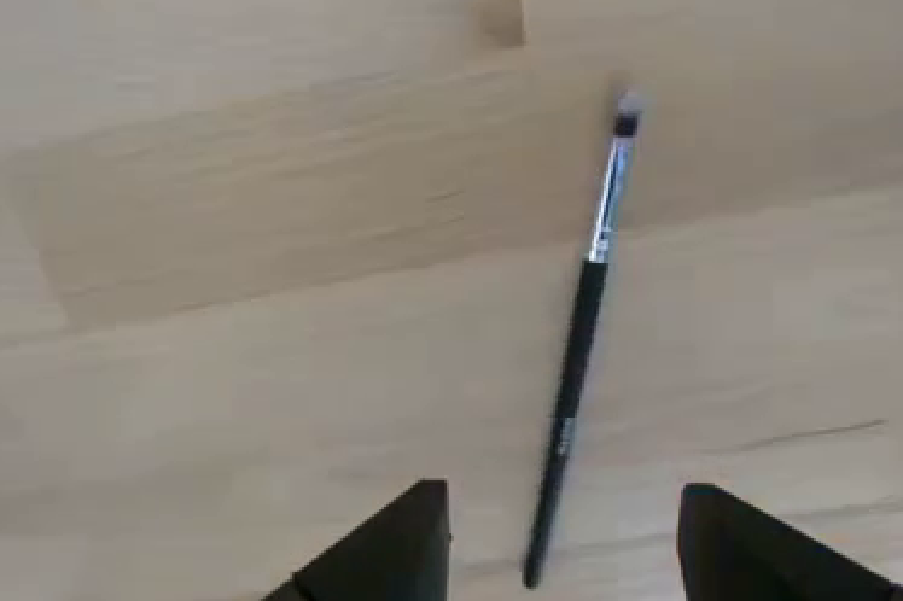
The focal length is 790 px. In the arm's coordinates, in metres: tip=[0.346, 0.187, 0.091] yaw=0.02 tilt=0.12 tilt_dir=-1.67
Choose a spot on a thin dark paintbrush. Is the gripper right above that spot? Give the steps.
Thin dark paintbrush: at (575, 343)
Spot straight below the gripper: (546, 268)
Offset right in the picture ≈ 0.009 m
Offset up in the picture ≈ -0.019 m
Picture right, in the arm's axes = (cos(yaw), sin(yaw)) = (cos(0.02), sin(0.02)) = (1.000, 0.020)
Picture up, in the arm's axes = (-sin(yaw), cos(yaw)) = (-0.020, 1.000)
Move = offset right × picture right + offset up × picture up = 0.009 × (1.000, 0.020) + (-0.019) × (-0.020, 1.000) = (0.009, -0.019) m
New position = tip + move = (0.346, 0.187) + (0.009, -0.019) = (0.355, 0.168) m
Length of the move = √(0.009² + (-0.019)²) = 0.021 m
Lined up (within 0.02 m)? 0.021 ≥ 0.02, so no
